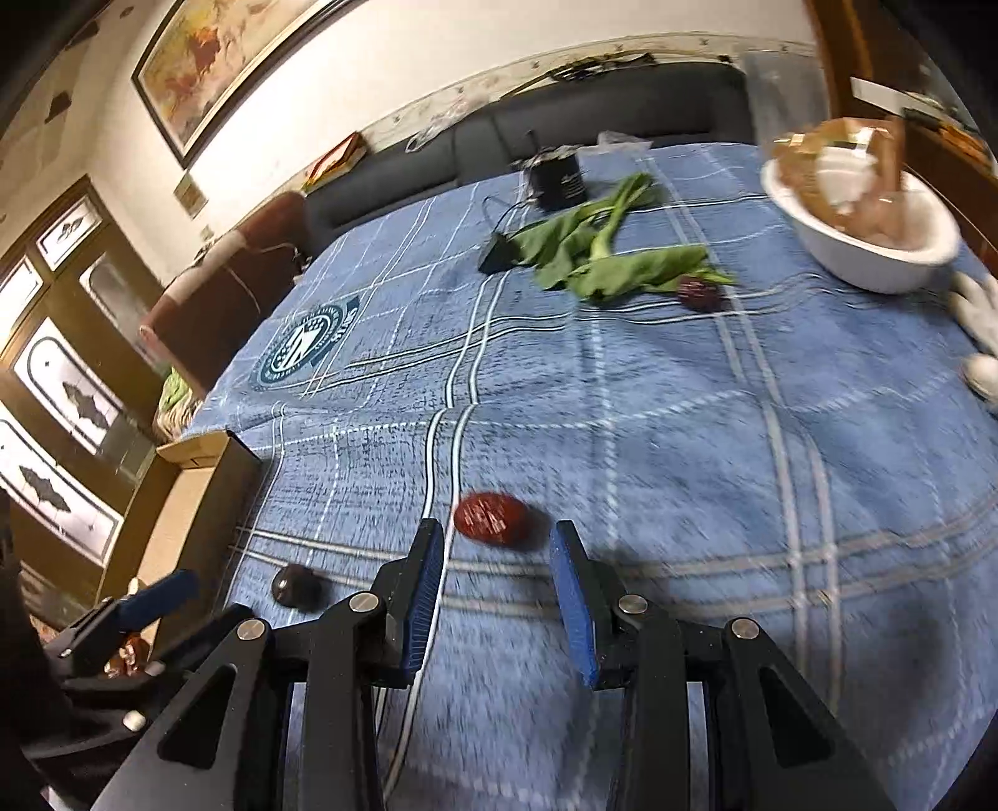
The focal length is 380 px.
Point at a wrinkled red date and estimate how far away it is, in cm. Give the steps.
Position in the image: (490, 518)
Opposite edges: (456, 508), (533, 528)
Size in pixels = sqrt((533 - 456)^2 + (528 - 508)^2) = 80 px
Real size: about 3.1 cm
Depth = focal length * real size / size in pixels = 380 * 3.1 / 80 = 14.7 cm
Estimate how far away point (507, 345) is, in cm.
22.0
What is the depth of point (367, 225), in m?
0.544
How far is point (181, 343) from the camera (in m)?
1.088
